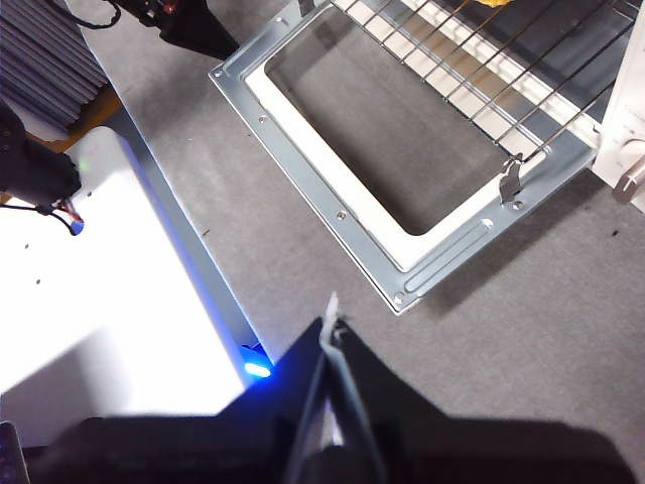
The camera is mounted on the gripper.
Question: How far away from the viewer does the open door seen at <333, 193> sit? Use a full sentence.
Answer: Relative to the camera, the open door seen at <333, 193> sits at a depth of 34.7 cm.

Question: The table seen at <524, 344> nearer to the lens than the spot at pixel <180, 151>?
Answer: yes

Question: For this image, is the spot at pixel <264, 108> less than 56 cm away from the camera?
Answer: yes

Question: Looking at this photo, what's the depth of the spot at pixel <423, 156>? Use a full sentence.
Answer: The z-distance from the camera to the spot at pixel <423, 156> is 37.7 cm.

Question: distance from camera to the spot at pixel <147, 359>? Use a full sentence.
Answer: Looking through the camera, the spot at pixel <147, 359> is about 40.7 cm away.

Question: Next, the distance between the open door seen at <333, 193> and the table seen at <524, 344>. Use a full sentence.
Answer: From the open door seen at <333, 193> to the table seen at <524, 344> it is 17.2 cm.

